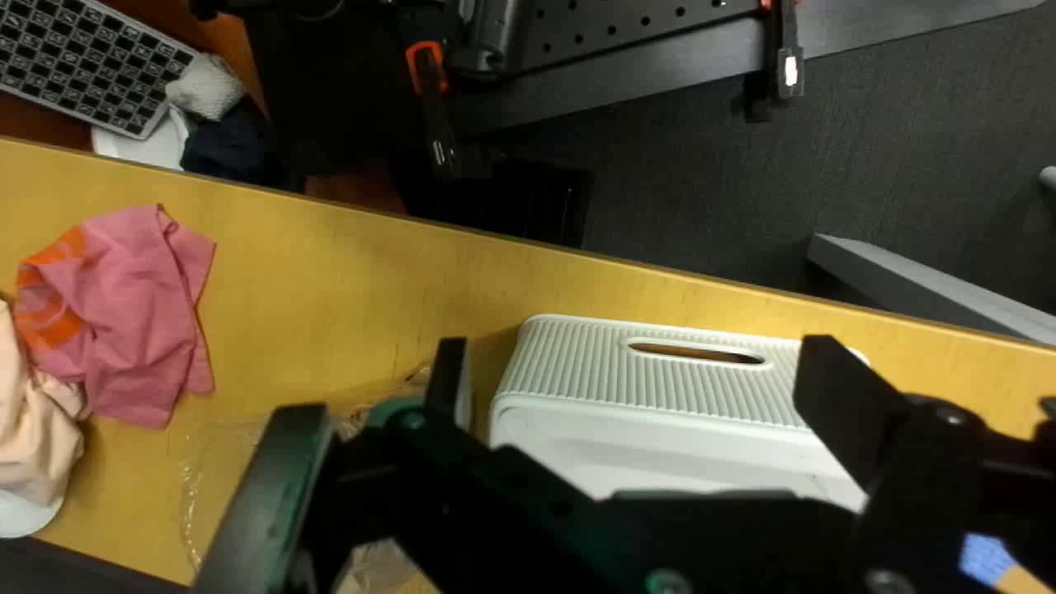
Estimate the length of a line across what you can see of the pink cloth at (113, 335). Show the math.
Real size: about 20.4 cm
Opposite edges: (112, 416), (116, 212)
Apparent size = sqrt((116 - 112)^2 + (416 - 212)^2) = 204 px
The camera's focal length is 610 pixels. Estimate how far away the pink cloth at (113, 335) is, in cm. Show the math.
Distance from the camera = focal length * real size / apparent size = 610 * 20.4 / 204 = 61.0 cm
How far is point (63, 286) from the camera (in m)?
0.529
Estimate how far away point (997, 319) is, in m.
0.560
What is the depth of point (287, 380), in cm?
59.5
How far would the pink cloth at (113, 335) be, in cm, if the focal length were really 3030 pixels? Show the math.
Distance from the camera = focal length * real size / apparent size = 3030 * 20.4 / 204 = 303.0 cm
